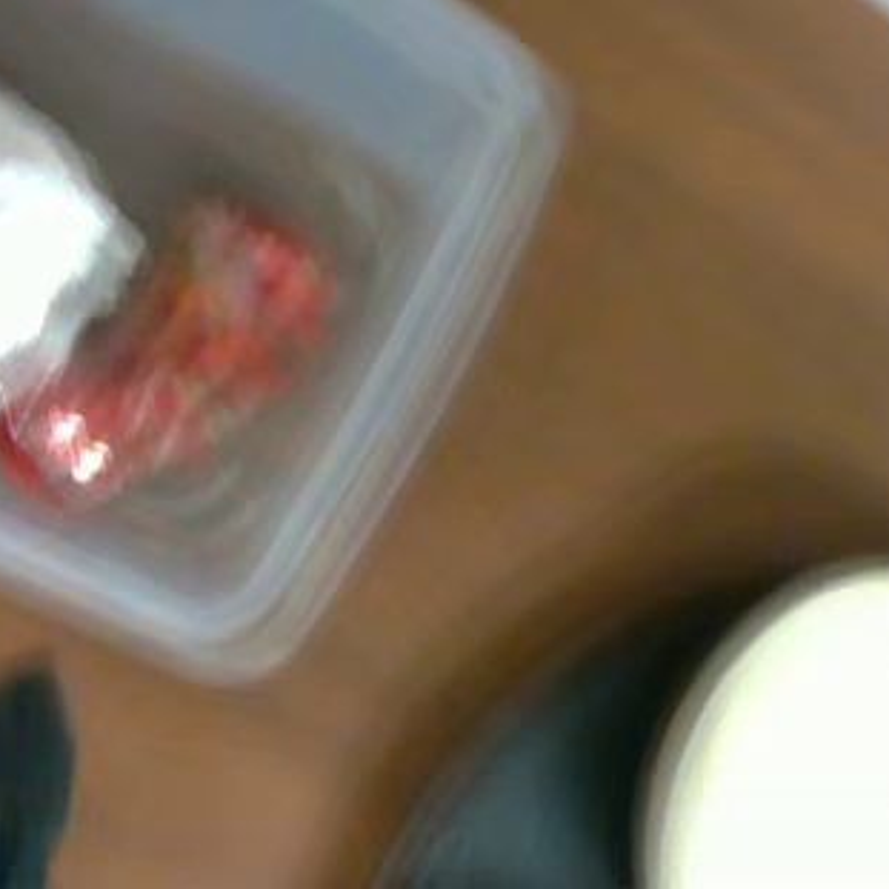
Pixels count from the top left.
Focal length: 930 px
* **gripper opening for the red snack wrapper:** 5.2cm.
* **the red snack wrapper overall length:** 12.2cm.
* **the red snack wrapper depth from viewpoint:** 29.4cm.
